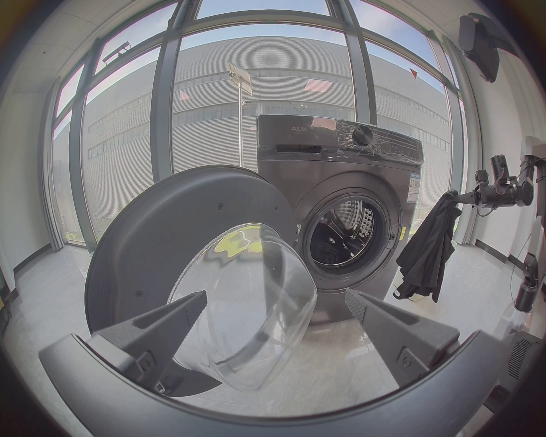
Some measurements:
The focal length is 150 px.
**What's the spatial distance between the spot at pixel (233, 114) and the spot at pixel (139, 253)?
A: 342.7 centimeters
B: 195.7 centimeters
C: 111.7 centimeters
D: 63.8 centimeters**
C

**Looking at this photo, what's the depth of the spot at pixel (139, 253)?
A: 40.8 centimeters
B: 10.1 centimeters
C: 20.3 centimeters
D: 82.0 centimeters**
B

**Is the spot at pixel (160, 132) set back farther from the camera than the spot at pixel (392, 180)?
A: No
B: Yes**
B

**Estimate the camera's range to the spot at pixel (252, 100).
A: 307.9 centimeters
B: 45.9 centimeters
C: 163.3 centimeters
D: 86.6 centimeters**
D

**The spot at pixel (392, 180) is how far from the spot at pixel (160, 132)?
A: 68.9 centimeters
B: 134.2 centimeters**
B

